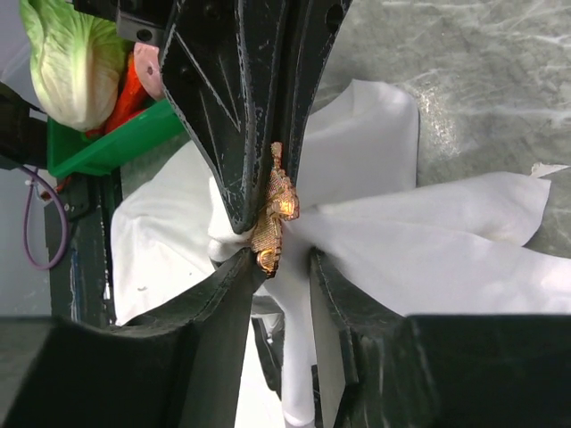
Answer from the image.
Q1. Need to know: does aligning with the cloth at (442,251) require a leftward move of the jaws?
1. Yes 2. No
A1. 2.

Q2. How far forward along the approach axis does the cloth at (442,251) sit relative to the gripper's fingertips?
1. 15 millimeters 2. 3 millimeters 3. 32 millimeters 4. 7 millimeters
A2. 3.

